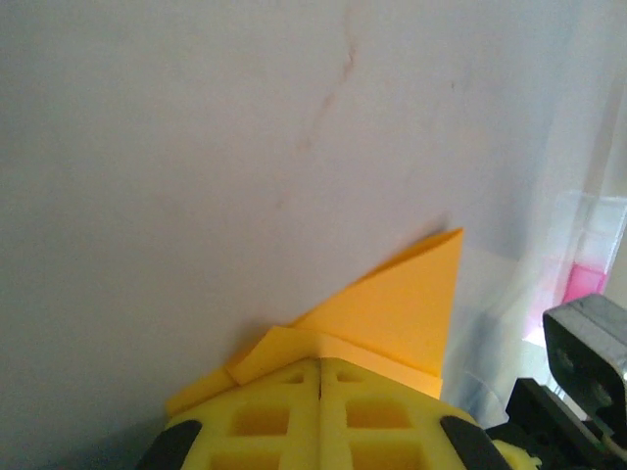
- measured depth of the point at (487, 312) (centimetres): 18
- the point at (502, 120) z-depth (centimetres): 13
- the point at (458, 256) farther than the point at (227, 170) by (centimetres): 6
- the point at (363, 135) z distance from camera (centimetres): 8
